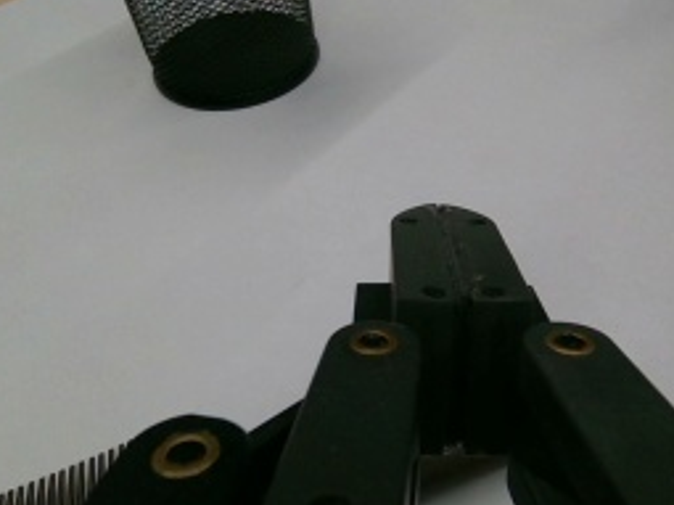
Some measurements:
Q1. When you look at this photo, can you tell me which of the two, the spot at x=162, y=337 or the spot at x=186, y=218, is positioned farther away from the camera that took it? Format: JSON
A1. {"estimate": "spot at x=186, y=218"}

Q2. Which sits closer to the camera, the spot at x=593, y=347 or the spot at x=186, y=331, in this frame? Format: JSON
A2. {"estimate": "spot at x=593, y=347"}

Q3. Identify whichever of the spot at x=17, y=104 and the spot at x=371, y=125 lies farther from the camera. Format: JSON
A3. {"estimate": "spot at x=17, y=104"}

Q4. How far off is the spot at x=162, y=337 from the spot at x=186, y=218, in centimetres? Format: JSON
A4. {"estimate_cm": 5.5}

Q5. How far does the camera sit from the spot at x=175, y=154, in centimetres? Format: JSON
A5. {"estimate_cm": 25.7}

